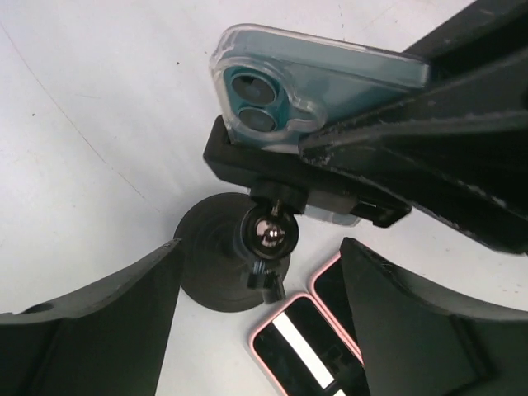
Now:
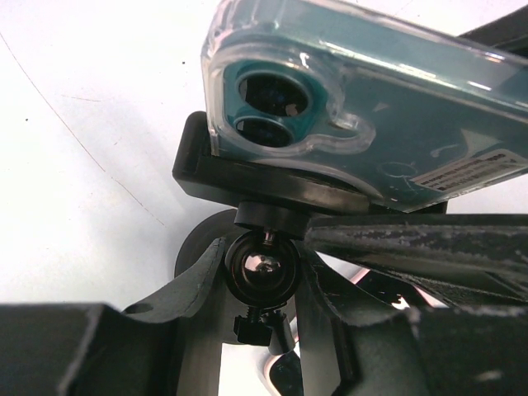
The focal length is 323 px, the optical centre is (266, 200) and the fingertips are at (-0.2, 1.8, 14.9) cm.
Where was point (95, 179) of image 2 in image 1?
[96, 170]
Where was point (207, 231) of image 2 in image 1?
[201, 213]
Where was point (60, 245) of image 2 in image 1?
[66, 229]
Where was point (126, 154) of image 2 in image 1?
[125, 147]
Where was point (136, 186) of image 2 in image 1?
[134, 176]
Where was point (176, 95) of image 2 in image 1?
[172, 92]
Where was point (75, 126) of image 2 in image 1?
[78, 121]
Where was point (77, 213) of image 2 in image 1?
[81, 200]
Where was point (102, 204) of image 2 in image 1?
[104, 192]
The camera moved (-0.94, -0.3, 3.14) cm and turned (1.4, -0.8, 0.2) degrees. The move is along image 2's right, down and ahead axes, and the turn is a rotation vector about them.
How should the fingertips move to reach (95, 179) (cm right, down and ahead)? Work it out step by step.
Same point in image 1: (96, 170)
Lens distortion: small
Corrected for the turn = (96, 170) rotated by (-1.4, 0.8, -0.2) degrees = (102, 179)
Parallax in x = 102 - 95 = 7 px, too small to triangulate
Estimated depth: about 28.5 cm
Right of the camera: about -15.3 cm
Down from the camera: about -1.9 cm
Offset = (right, down, depth) - fingertips = (-15.3, -1.9, 28.5) - (-0.2, 1.8, 14.9) = (-15.1, -3.7, 13.6) cm
Would the fingertips close on that exact spot? no
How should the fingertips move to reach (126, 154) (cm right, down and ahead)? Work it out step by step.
Same point in image 1: (125, 147)
Lens distortion: small
Corrected for the turn = (125, 147) rotated by (-1.4, 0.8, -0.2) degrees = (131, 156)
Parallax in x = 131 - 126 = 5 px, too small to triangulate
Estimated depth: about 29.3 cm
Right of the camera = (x - centre x) * depth / focal length = (126 - 266) * 29.3 / 323 = -12.7 cm
Down from the camera = (y - centre y) * depth / focal length = (154 - 200) * 29.3 / 323 = -4.2 cm
Offset = (right, down, depth) - fingertips = (-12.7, -4.2, 29.3) - (-0.2, 1.8, 14.9) = (-12.5, -6.0, 14.4) cm
Would the fingertips close on that exact spot? no
